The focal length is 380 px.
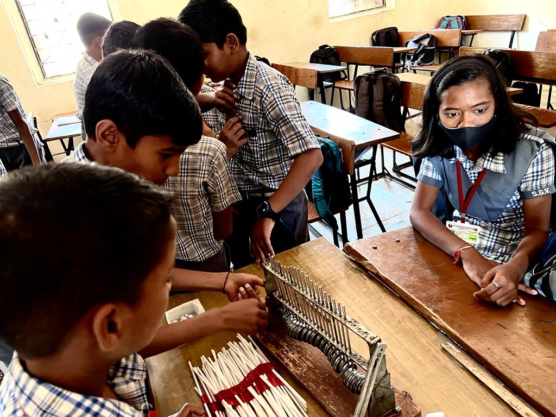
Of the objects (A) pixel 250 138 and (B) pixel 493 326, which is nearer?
(B) pixel 493 326

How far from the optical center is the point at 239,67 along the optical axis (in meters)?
1.68

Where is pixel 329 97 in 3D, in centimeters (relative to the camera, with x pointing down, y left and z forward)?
(-232, -107, 801)

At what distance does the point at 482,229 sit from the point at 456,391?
39.9 inches

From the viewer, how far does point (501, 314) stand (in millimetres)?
1162

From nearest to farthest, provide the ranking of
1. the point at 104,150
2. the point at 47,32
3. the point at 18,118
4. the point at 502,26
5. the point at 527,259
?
the point at 104,150
the point at 527,259
the point at 18,118
the point at 47,32
the point at 502,26

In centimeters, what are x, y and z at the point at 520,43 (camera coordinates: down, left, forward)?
(-341, -503, 795)

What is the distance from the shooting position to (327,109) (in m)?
3.75

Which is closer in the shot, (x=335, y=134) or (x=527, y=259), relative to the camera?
(x=527, y=259)

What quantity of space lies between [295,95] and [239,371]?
1192 mm

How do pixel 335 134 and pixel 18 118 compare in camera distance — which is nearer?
pixel 335 134

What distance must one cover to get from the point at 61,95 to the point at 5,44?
90 cm

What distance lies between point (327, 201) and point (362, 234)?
3.44 feet

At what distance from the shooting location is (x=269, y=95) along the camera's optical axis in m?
1.65

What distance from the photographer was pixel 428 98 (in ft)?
5.71

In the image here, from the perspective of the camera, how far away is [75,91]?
123 inches

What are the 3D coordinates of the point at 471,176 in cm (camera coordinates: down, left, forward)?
(-14, -85, 169)

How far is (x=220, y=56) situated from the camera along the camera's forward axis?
1601mm

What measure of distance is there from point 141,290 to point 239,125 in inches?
47.6

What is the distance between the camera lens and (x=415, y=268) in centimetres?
139

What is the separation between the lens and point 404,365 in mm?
1018

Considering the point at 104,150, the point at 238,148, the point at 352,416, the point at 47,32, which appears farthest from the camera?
the point at 47,32

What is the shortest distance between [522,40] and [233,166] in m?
8.57
